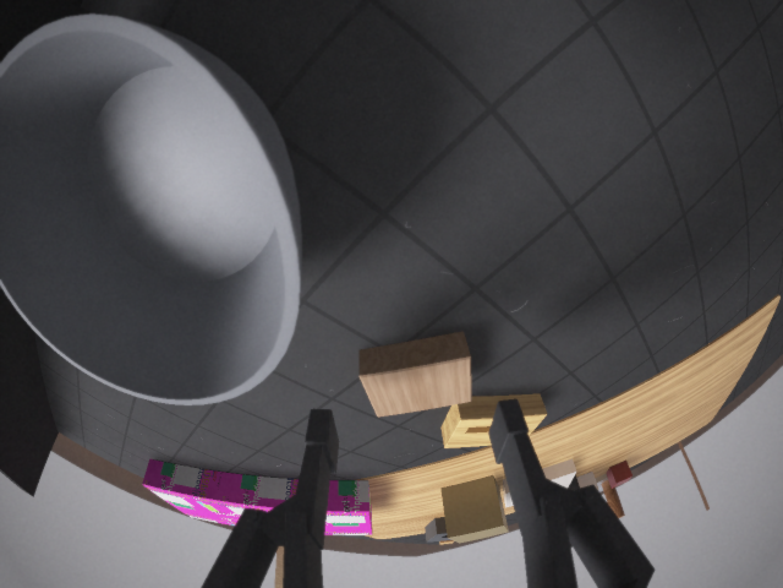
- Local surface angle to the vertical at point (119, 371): 6°
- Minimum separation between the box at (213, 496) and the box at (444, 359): 0.149 m
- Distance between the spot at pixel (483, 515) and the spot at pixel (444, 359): 0.232 m
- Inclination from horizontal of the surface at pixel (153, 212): 0°
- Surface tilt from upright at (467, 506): 0°
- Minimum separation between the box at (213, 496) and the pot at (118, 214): 0.219 m
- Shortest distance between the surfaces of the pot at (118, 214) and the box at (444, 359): 0.060 m
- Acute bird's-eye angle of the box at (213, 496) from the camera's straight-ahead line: 85°
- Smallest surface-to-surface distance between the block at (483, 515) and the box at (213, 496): 0.075 m
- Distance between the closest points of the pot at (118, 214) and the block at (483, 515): 0.289 m
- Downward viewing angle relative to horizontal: 51°
